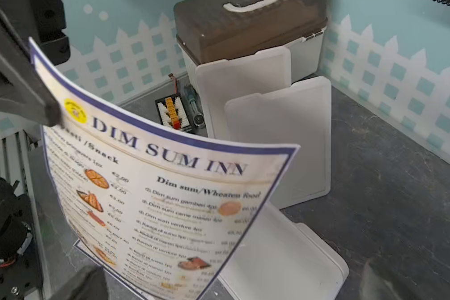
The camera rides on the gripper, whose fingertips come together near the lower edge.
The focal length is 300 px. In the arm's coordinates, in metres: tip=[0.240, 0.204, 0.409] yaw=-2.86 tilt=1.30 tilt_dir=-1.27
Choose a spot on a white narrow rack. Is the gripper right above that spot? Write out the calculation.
White narrow rack: pixel (285, 275)
Spot straight below the gripper: below the picture
Error right in the picture ≈ 0.049 m
Error up in the picture ≈ 0.113 m
Picture right, in the arm's axes = (cos(yaw), sin(yaw)) = (cos(-2.86), sin(-2.86)) = (-0.961, -0.278)
Picture up, in the arm's axes = (-sin(yaw), cos(yaw)) = (0.278, -0.961)
Move = error right × picture right + error up × picture up = 0.049 × (-0.961, -0.278) + 0.113 × (0.278, -0.961) = (-0.016, -0.122) m
Target = tip + move = (0.240, 0.204) + (-0.016, -0.122) = (0.224, 0.082) m
Length of the move = √((-0.016)² + (-0.122)²) = 0.123 m
Lined up (within 0.02 m)? 0.123 ≥ 0.02, so no
